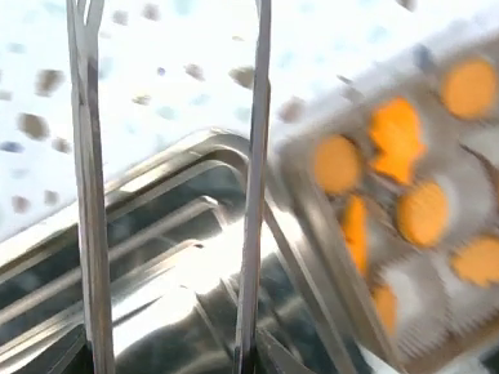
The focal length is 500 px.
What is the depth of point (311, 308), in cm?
37.9
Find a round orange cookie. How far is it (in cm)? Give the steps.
Location: (469, 87)
Opposite edges: (450, 110), (493, 67)
Span in pixels = sqrt((493 - 450)**2 + (110 - 67)**2) = 61 px
Physical span ~ 4.5 cm
Depth = focal length * physical span / span in pixels = 500 * 4.5 / 61 = 36.9 cm
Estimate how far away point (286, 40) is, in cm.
34.6
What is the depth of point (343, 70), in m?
0.36
